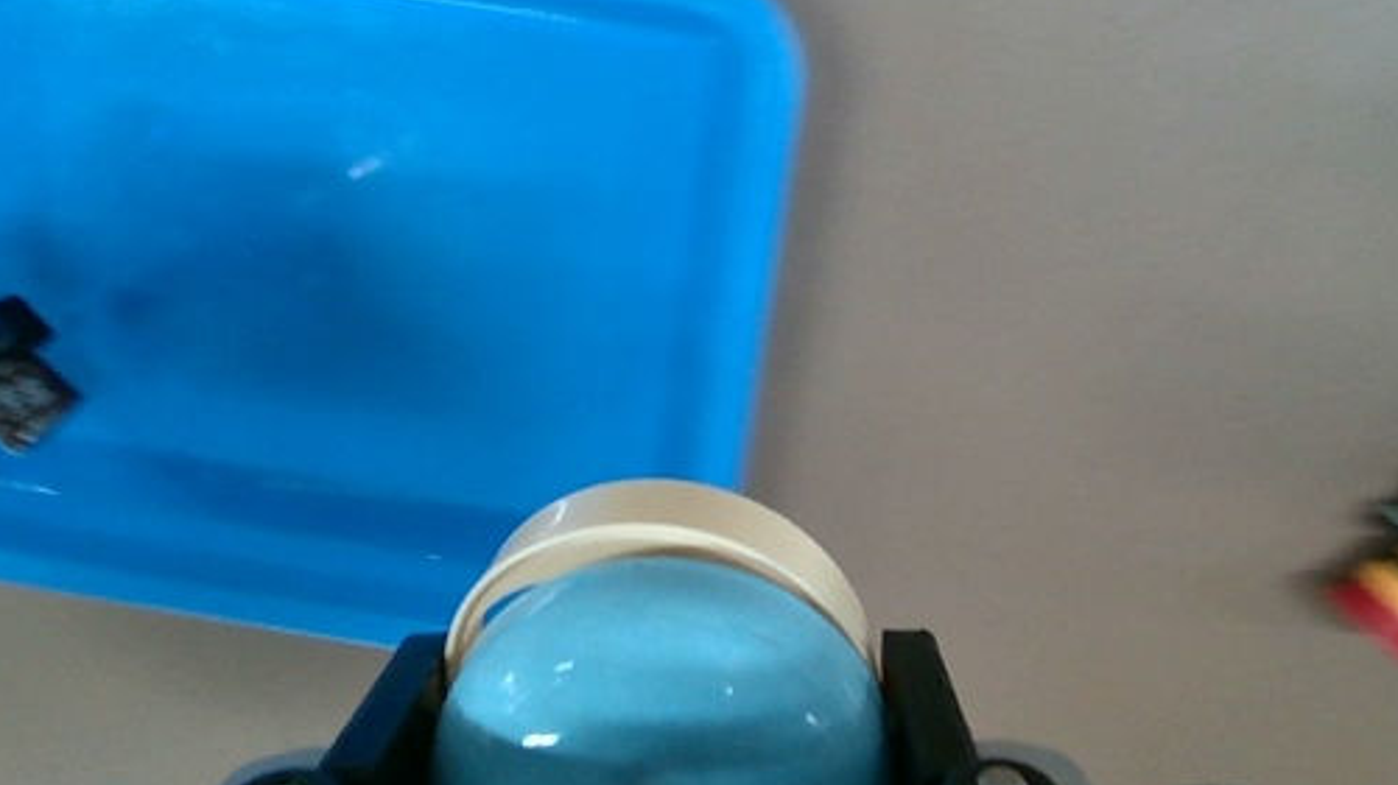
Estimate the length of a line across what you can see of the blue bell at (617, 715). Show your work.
Real span ≈ 5.3 cm
Opposite edges: (443, 715), (882, 715)
Apparent span = 882 - 443 = 439 px
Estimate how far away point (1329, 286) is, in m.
0.380
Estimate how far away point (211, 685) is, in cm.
45.8
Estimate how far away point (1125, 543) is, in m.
0.412
